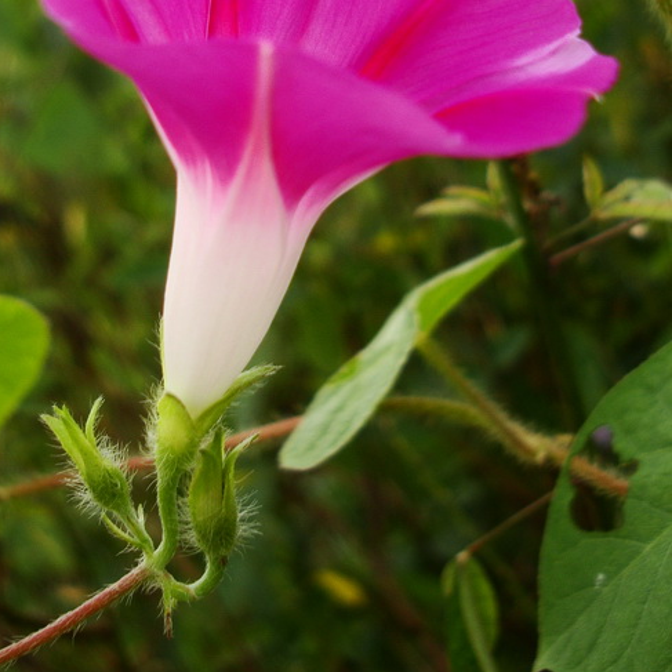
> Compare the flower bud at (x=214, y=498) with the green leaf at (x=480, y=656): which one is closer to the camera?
the flower bud
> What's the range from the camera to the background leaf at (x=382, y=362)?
7.0 inches
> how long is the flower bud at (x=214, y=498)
0.4 inches
